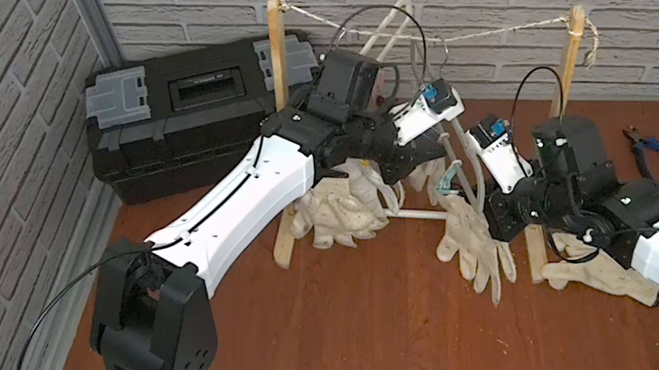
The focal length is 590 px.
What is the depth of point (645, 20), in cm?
112.3
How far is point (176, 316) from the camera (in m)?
0.46
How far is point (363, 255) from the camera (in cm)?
99.4
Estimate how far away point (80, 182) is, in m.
1.08
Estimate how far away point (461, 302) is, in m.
0.95
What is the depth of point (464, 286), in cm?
95.7
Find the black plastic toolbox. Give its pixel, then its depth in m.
(172, 129), 0.950 m
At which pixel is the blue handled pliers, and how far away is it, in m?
(639, 143), 1.140 m
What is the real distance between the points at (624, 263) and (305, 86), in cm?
60.3
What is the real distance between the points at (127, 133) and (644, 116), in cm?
98.9
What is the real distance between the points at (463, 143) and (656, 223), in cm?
23.7
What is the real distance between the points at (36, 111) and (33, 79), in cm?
5.0
